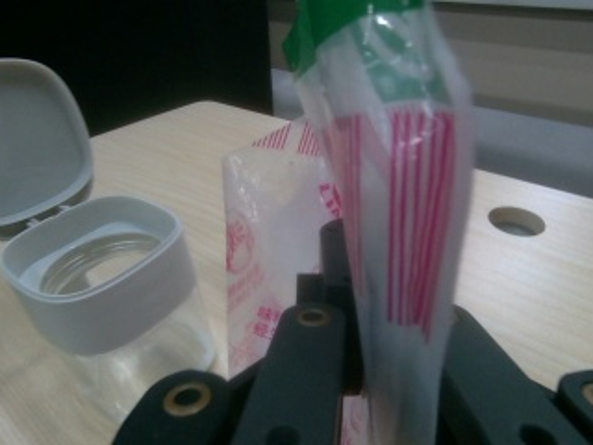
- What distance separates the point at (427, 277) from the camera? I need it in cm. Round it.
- That's 6 cm.
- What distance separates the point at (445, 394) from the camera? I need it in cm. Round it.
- That's 6 cm.
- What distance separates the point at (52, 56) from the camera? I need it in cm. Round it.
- That's 83 cm.
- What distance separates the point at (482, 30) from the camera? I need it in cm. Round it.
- That's 132 cm.
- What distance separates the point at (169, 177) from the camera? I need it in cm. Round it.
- That's 47 cm.
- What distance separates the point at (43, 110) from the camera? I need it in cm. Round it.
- That's 21 cm.
